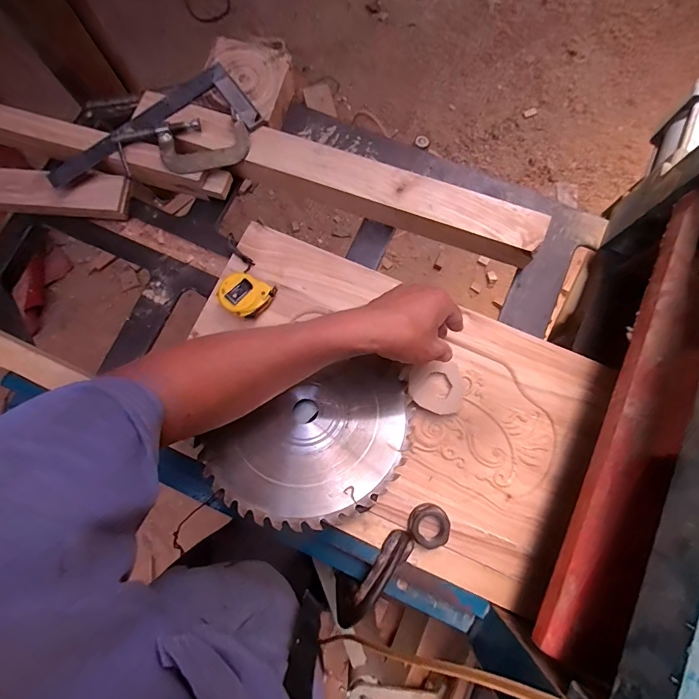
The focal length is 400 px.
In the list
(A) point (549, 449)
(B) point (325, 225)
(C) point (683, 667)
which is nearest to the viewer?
(C) point (683, 667)

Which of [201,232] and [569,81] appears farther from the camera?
[569,81]

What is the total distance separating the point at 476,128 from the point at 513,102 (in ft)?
0.64

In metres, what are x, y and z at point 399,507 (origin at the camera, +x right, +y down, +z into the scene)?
(0.060, 0.189, 0.478)

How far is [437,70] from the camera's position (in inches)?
65.57

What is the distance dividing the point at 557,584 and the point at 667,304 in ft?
0.96

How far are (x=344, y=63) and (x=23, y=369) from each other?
5.959 feet

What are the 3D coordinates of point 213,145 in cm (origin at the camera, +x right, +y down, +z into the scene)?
(-20.2, -30.4, 59.5)

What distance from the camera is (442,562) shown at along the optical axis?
465 millimetres

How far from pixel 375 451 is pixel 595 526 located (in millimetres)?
214

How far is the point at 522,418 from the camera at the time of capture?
0.50 m

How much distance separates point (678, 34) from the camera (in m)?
1.62

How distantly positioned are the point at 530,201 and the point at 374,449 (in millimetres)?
456

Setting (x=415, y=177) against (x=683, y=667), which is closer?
(x=683, y=667)

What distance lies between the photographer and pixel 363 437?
1.451 ft

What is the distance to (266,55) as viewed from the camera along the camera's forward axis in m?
0.62

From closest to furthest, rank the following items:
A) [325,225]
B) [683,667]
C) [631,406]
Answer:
[683,667]
[631,406]
[325,225]

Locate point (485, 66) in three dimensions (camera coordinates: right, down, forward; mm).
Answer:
(560, -1169, 1652)

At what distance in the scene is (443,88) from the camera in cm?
164.7

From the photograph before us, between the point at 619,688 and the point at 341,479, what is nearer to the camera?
the point at 619,688

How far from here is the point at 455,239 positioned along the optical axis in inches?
22.24

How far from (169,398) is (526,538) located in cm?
42.1

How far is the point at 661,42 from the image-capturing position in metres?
1.62
